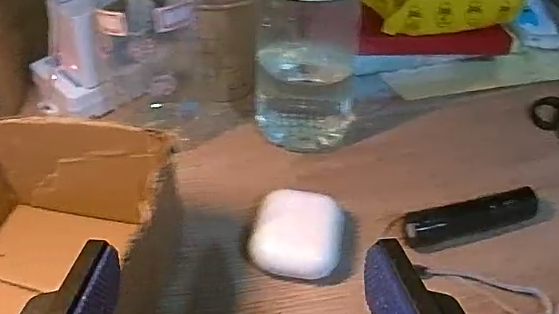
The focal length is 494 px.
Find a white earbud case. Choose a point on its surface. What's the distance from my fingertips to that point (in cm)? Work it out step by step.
Where the fingertips would meet: pixel (246, 252), depth ~ 12.9 cm
White earbud case: pixel (296, 244), depth ~ 23.4 cm
Forward = object depth - fingertip depth = 23.4 - 12.9 = 10.5 cm
Right of the fingertips ~ 2.5 cm
Down from the fingertips ~ 2.6 cm
Total distance = sqrt(forward**2 + right**2 + down**2) = sqrt(10.5**2 + 2.5**2 + 2.6**2) = 11.1 cm
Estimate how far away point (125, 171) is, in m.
0.238
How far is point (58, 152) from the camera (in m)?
0.242
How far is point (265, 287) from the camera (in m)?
0.236
